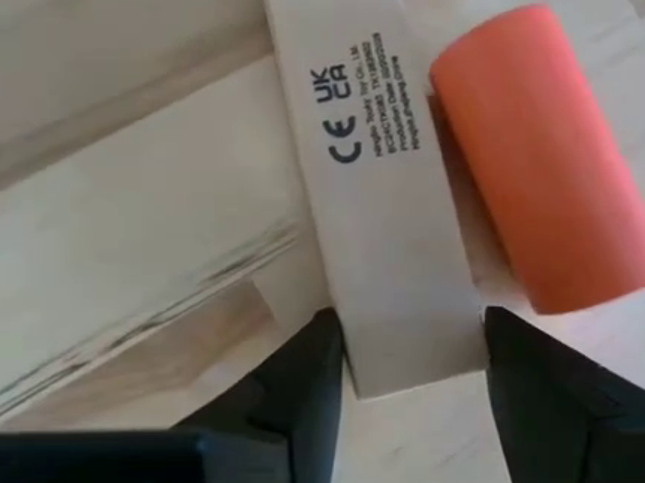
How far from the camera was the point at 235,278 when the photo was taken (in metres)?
0.11

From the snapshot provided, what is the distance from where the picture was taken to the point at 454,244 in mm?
101

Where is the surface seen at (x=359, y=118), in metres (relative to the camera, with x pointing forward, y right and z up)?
(0.107, 0.008, 0.027)

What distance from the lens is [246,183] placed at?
115mm

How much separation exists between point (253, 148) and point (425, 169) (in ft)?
0.13

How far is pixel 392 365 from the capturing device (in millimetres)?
101

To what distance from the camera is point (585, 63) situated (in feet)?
0.40

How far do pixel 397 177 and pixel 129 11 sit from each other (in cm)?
7.6

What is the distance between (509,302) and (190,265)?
7.6cm

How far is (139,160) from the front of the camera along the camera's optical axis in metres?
0.12

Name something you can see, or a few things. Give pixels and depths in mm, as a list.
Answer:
- plain tan block (373,171): 105 mm
- orange cylinder block (552,156): 97 mm

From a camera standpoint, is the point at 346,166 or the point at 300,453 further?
the point at 346,166

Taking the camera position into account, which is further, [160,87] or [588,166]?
[160,87]

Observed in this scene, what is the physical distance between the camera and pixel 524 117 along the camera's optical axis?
0.10 m

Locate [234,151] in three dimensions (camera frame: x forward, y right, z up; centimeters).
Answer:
(11.6, -2.0, 2.1)

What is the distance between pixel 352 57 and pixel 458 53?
23 millimetres

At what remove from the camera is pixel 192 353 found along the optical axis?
4.35 inches

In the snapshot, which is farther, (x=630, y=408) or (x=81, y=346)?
(x=81, y=346)
